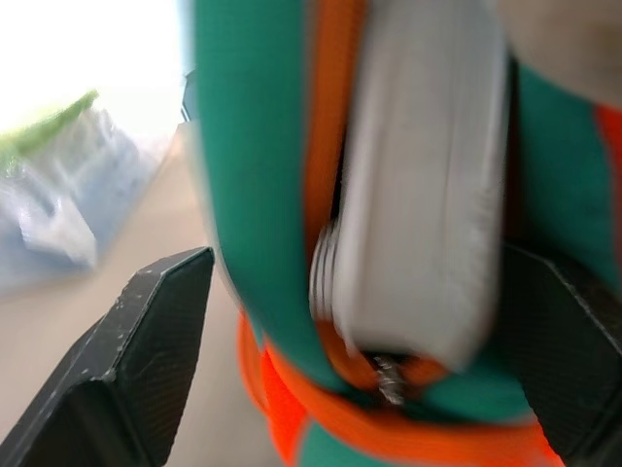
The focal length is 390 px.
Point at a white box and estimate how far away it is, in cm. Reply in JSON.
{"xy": [418, 186], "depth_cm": 7.1}
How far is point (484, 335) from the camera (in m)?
0.076
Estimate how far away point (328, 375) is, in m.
0.091
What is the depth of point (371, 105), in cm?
7.1
